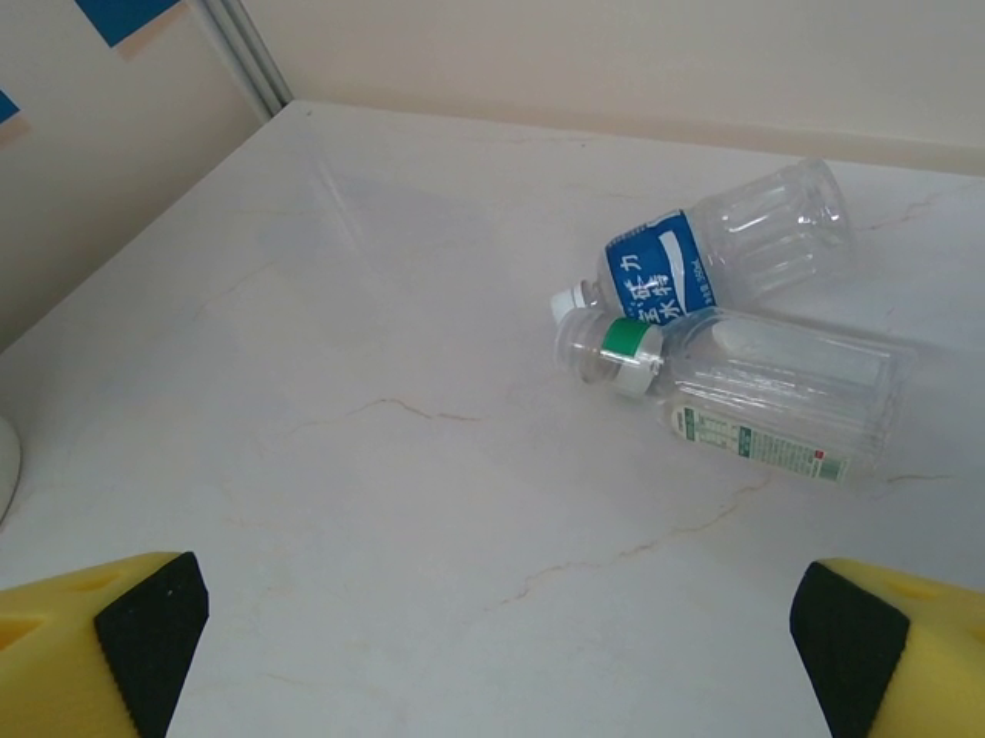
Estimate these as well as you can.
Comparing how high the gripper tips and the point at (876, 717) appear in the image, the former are higher.
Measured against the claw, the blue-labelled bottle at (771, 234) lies right.
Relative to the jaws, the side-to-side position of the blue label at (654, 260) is 8.4 centimeters right.
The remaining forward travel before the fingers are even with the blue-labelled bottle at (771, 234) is 23.3 centimeters.
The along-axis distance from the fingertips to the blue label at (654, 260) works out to 24.4 centimeters.
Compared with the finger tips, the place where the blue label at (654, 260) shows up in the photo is higher.
